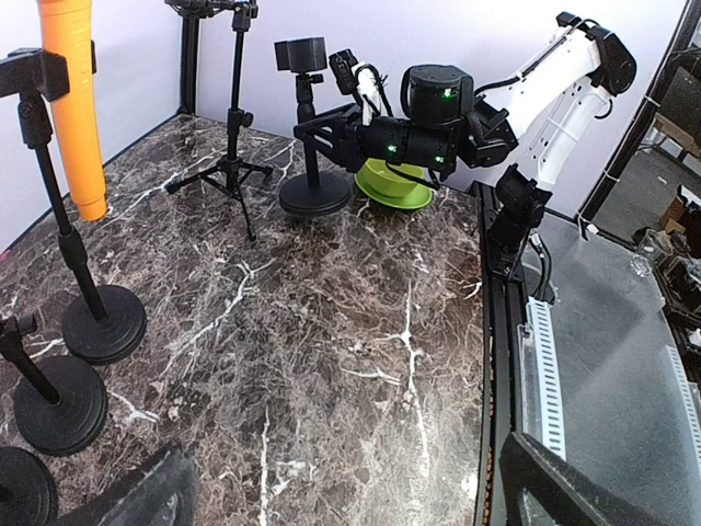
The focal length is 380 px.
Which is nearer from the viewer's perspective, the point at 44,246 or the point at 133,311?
the point at 133,311

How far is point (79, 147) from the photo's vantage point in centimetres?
21.5

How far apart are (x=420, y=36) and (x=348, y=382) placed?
25.40 inches

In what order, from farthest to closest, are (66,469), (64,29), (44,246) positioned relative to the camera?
(44,246) > (66,469) > (64,29)

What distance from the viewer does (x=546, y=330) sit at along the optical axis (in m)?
0.522

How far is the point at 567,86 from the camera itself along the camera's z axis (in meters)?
0.397

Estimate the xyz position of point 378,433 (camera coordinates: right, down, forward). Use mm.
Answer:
(39, 178, 369)

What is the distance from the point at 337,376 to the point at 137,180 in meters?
0.481

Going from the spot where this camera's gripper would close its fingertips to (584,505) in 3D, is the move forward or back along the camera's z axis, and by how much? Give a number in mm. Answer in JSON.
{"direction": "back", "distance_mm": 40}

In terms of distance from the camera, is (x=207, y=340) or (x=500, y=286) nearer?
(x=207, y=340)

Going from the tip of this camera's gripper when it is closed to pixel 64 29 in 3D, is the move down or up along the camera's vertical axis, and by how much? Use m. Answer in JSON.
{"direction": "up", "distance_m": 0.196}

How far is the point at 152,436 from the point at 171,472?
0.300 metres

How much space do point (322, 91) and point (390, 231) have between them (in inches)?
14.83

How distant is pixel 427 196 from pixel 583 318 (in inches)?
14.30

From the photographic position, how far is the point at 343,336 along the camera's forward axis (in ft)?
1.479

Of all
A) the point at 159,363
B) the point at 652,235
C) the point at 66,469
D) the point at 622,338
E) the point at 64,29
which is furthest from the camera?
the point at 652,235

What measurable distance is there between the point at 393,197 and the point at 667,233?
3433 mm

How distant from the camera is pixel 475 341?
0.484 m

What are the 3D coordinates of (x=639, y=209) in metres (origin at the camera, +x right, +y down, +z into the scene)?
(3.015, -0.556, 2.955)

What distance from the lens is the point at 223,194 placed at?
0.599 metres

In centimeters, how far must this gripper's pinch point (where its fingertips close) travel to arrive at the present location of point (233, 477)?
28.0

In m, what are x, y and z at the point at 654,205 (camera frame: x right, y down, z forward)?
(3.521, -0.667, 3.174)

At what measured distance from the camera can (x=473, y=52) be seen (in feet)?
2.072

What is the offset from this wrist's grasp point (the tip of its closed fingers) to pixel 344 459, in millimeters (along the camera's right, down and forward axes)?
(1, 141, 250)

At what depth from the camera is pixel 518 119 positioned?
407 millimetres

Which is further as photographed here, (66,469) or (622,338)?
(622,338)

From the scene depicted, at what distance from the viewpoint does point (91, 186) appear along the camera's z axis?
0.797 feet
